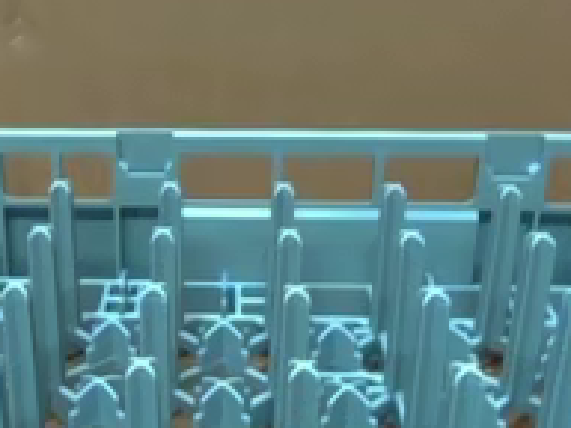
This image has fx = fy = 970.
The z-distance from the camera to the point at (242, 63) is 598 mm.
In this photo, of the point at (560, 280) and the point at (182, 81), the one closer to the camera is the point at (560, 280).
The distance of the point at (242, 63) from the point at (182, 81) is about 38 mm.
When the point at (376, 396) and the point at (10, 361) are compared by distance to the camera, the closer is the point at (10, 361).
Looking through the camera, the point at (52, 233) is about 490 mm away.
